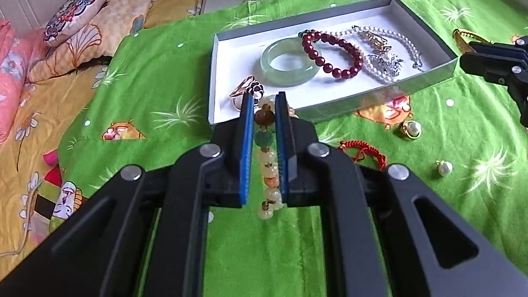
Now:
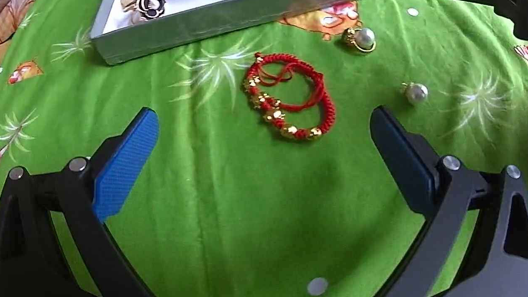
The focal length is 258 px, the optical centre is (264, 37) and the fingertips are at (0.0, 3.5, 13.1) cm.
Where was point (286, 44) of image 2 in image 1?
[359, 132]
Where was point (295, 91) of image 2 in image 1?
[366, 167]
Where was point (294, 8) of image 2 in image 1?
[365, 104]
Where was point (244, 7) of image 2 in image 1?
[332, 106]
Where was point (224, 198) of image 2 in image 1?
[319, 237]
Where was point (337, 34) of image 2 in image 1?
[395, 125]
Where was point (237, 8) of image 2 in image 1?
[327, 108]
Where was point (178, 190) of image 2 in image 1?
[288, 233]
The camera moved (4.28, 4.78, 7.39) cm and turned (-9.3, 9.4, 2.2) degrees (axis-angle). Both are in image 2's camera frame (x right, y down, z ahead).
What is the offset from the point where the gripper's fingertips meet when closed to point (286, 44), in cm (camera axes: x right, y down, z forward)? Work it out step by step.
In image 1: (359, 132)
Lens distortion: too large to triangulate
Estimated depth ≈ 18.7 cm
Right of the camera = (x - centre x) × depth / focal length = (286 - 264) × 18.7 / 258 = 1.6 cm
Down from the camera = (y - centre y) × depth / focal length = (44 - 37) × 18.7 / 258 = 0.5 cm
From the fingertips = (right, down, depth) - fingertips = (1.6, 0.5, 18.7) - (0.0, 3.5, 13.1) = (1.6, -3.0, 5.6) cm
Between the fingers? no
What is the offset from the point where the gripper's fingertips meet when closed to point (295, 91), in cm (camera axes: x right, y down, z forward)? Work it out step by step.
In image 1: (366, 167)
Lens distortion: too large to triangulate
Estimated depth ≈ 15.9 cm
Right of the camera = (x - centre x) × depth / focal length = (295 - 264) × 15.9 / 258 = 1.9 cm
Down from the camera = (y - centre y) × depth / focal length = (91 - 37) × 15.9 / 258 = 3.3 cm
From the fingertips = (right, down, depth) - fingertips = (1.9, 3.3, 15.9) - (0.0, 3.5, 13.1) = (1.9, -0.2, 2.8) cm
Between the fingers? no
